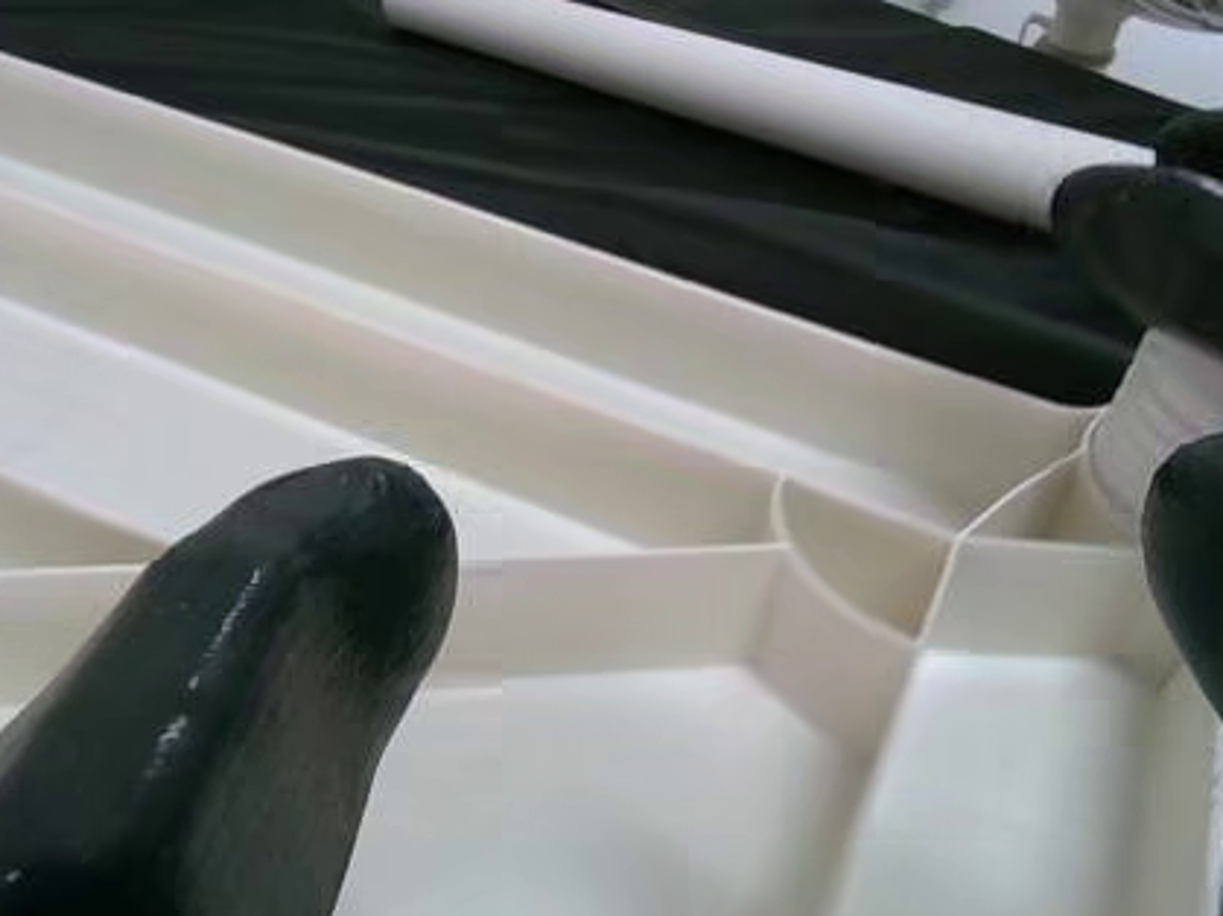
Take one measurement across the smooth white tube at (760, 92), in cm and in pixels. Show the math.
Physical size ≈ 2.9 cm
Edge pixels: (750, 135), (771, 53)
Size in the image = √((771 - 750)² + (135 - 53)²) = 85 px
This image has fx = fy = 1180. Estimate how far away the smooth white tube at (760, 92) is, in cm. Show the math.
Distance from the camera = focal length · physical size / size in the image = 1180 · 2.9 / 85 = 40.3 cm
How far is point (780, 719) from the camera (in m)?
0.199
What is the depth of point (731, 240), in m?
0.352
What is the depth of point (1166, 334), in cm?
19.2
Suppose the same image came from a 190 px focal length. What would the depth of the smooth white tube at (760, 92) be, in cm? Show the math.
Distance from the camera = focal length · physical size / size in the image = 190 · 2.9 / 85 = 6.5 cm
